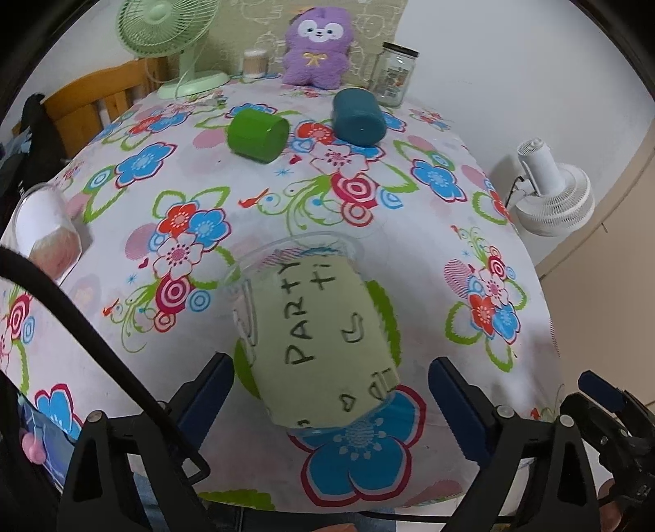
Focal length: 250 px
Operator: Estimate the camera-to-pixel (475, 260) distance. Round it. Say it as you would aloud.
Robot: twenty-two centimetres
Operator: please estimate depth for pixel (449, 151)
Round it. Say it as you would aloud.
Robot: thirty-five centimetres
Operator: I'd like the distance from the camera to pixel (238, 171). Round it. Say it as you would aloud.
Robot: twenty-two centimetres
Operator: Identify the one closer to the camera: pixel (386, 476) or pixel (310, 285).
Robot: pixel (310, 285)
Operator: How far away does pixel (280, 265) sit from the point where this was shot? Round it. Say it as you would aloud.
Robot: nine centimetres
